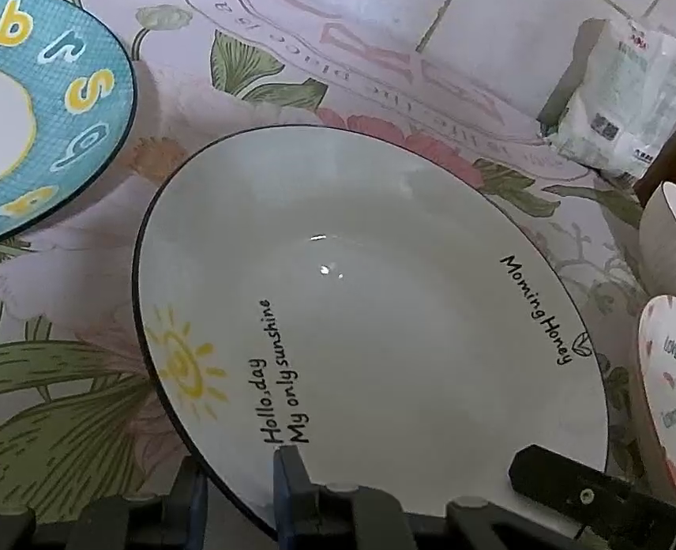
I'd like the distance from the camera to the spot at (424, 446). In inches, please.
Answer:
8.1
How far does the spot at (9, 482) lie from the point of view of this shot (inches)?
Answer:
5.7
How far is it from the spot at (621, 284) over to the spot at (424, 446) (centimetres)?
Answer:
25.3
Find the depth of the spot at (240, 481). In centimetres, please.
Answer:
14.5
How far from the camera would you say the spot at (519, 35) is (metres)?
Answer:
0.452
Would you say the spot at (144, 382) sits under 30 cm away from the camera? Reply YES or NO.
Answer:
YES
